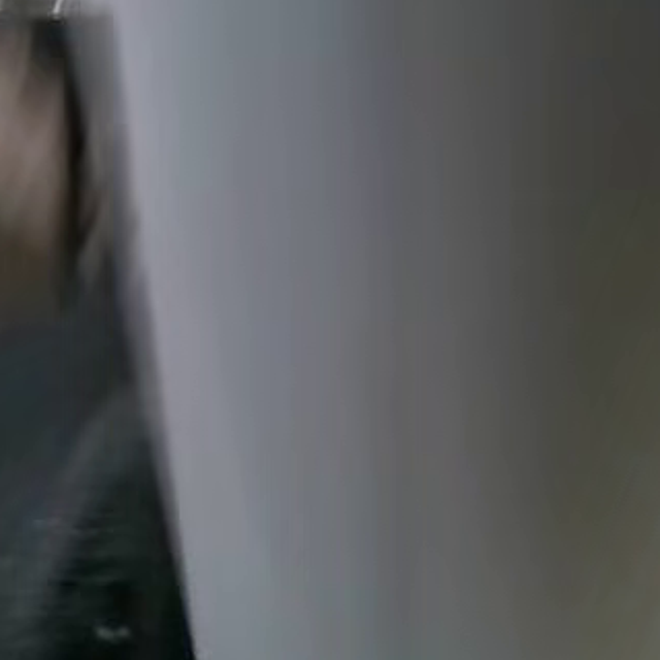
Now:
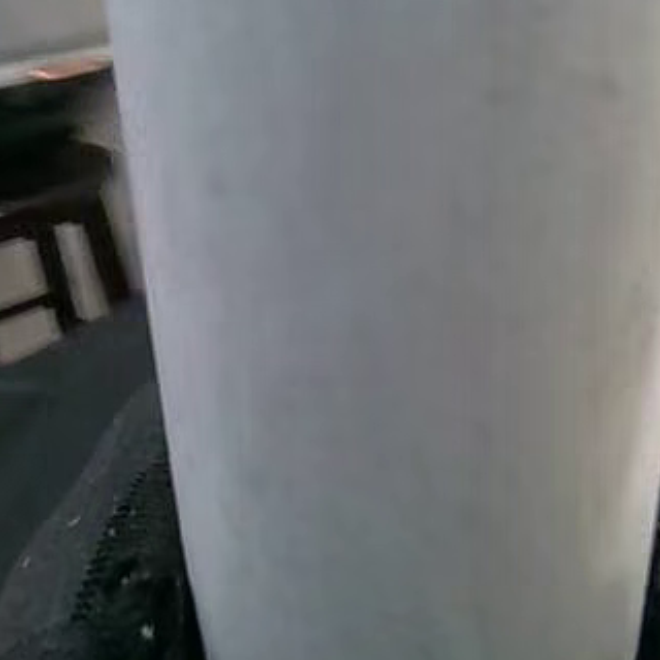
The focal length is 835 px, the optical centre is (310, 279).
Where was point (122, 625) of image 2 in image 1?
on the gripper
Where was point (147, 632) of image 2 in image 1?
on the gripper
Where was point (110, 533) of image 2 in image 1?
on the gripper
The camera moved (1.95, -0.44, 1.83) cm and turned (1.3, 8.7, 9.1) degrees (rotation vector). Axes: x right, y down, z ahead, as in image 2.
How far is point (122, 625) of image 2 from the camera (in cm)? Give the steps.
Match in image 1: it moves with the camera, so can't triangulate
Estimated depth ≈ 5.8 cm
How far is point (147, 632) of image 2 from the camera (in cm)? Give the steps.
Match in image 1: it moves with the camera, so can't triangulate
Estimated depth ≈ 5.8 cm
